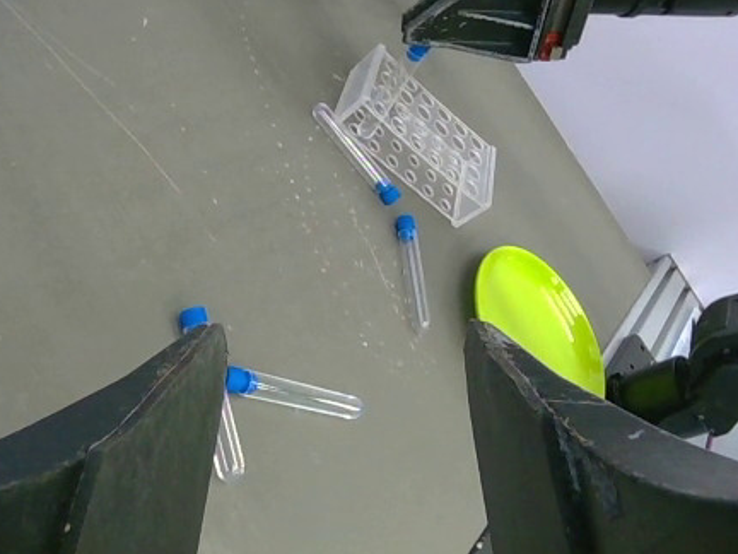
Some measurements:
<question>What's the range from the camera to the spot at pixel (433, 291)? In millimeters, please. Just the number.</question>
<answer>480</answer>
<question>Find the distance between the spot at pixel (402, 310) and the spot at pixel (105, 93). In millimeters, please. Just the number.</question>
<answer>227</answer>
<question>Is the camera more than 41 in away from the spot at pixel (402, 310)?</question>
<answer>no</answer>
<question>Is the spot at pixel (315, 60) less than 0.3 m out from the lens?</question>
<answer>no</answer>
